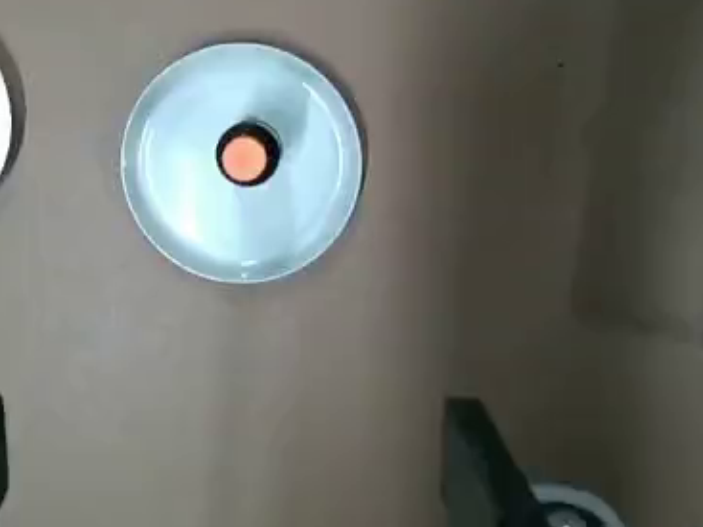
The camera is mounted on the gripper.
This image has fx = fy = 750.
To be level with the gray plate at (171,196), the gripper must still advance 432 mm.
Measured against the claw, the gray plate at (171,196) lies left.
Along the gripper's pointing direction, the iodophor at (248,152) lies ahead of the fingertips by 334 mm.
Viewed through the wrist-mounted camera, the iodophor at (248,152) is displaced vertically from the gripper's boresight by 20 mm up.
